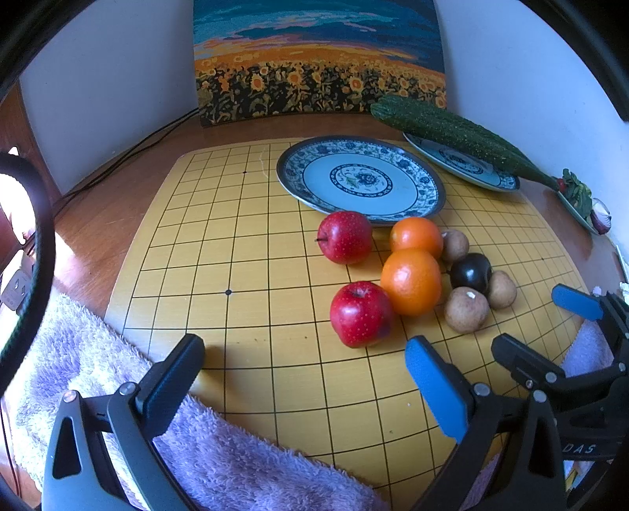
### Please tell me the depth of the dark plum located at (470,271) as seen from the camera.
The image puts the dark plum located at (470,271) at a depth of 0.113m.

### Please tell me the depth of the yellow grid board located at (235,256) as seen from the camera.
The image puts the yellow grid board located at (235,256) at a depth of 0.150m.

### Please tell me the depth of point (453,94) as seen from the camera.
The image puts point (453,94) at a depth of 0.375m.

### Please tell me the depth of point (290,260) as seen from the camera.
The image puts point (290,260) at a depth of 0.147m.

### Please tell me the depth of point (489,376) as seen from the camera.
The image puts point (489,376) at a depth of 0.096m.

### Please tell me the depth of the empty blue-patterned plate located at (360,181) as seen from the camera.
The image puts the empty blue-patterned plate located at (360,181) at a depth of 0.197m.

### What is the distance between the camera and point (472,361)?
Point (472,361) has a depth from the camera of 0.103m.

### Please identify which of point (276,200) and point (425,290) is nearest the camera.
Looking at point (276,200) and point (425,290), what sits nearer the lens is point (425,290).

